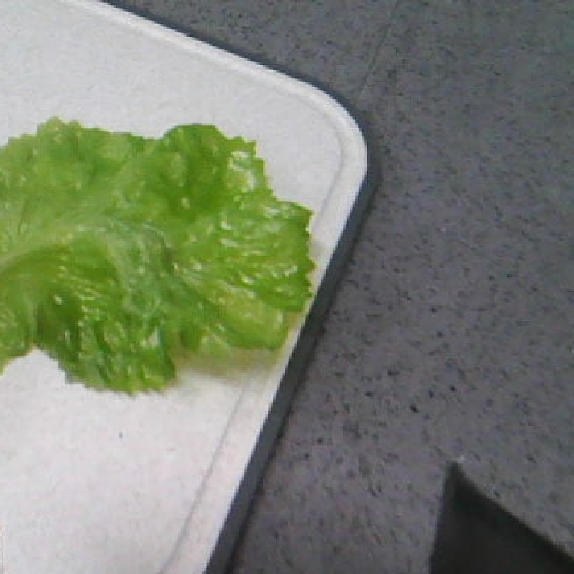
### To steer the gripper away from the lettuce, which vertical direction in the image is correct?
Down.

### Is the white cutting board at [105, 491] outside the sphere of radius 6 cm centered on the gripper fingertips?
Yep.

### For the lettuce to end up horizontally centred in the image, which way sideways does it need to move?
Right.

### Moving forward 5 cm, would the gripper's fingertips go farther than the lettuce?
Nope.

